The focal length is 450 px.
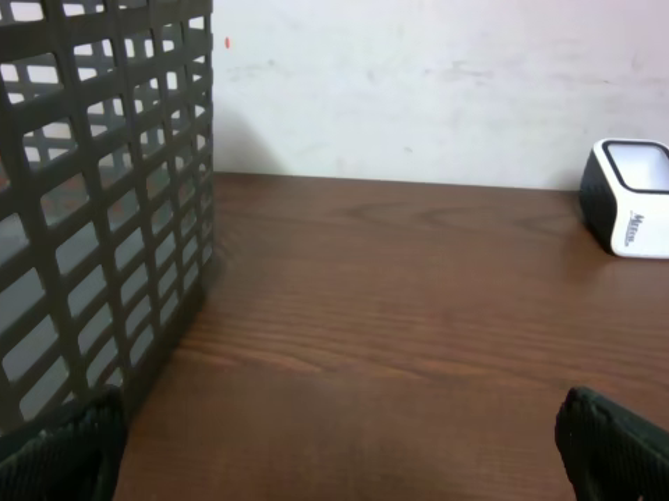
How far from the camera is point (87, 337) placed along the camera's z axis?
21.3 cm

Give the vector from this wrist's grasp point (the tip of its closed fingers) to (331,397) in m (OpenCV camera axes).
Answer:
(-0.002, 0.066, 0.213)

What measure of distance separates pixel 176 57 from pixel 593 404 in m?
0.26

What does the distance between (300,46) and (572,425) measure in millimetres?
533

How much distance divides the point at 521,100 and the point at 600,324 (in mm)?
297

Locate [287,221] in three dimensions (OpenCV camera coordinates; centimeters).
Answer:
(-5.3, -3.2, 51.6)

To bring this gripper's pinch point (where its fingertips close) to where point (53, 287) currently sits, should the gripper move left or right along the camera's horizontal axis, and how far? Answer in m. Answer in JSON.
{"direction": "left", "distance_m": 0.113}

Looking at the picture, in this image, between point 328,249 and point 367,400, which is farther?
point 328,249

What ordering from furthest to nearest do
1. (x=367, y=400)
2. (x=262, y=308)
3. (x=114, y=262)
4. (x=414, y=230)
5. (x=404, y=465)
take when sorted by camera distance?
(x=414, y=230), (x=262, y=308), (x=367, y=400), (x=404, y=465), (x=114, y=262)

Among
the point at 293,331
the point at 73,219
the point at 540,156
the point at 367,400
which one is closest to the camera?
the point at 73,219

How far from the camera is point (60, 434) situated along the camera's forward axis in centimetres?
7.7

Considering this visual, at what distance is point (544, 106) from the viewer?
0.54 metres

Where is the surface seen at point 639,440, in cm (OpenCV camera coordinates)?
(4.9, 3.0, 7.1)

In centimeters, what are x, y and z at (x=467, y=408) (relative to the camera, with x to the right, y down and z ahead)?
(8.9, 10.6, 30.1)

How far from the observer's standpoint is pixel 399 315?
38.2 centimetres

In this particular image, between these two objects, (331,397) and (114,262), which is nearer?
(114,262)

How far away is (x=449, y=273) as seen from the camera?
434 mm

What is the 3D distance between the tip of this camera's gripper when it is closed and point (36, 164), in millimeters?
143

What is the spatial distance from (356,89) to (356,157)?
88 mm

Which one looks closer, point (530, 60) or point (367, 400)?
point (367, 400)

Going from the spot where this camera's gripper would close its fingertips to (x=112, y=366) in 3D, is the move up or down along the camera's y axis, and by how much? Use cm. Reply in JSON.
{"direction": "down", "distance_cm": 2.9}

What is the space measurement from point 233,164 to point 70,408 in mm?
573

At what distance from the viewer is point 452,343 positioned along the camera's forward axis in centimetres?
35.2

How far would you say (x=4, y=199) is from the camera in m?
0.15

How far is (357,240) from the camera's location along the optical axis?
484 mm

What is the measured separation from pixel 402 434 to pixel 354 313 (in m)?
0.12

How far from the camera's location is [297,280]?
42.2 cm
